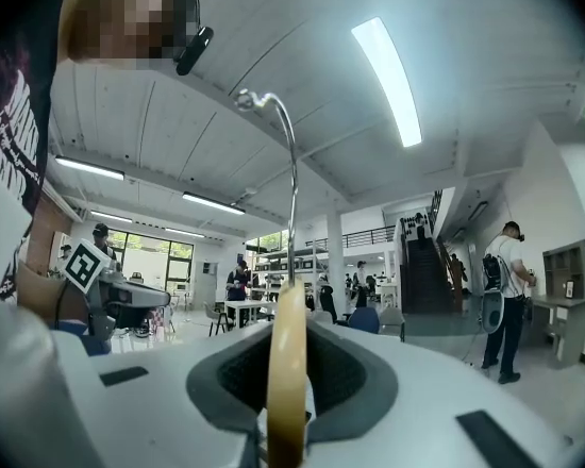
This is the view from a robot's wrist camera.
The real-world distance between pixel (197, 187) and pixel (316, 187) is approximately 2.22 meters.
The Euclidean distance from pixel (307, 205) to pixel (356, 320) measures 2.54 meters.
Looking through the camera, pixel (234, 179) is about 2.63 meters away.
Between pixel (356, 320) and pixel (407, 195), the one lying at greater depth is pixel (407, 195).
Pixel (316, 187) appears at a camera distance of 2.89 meters.
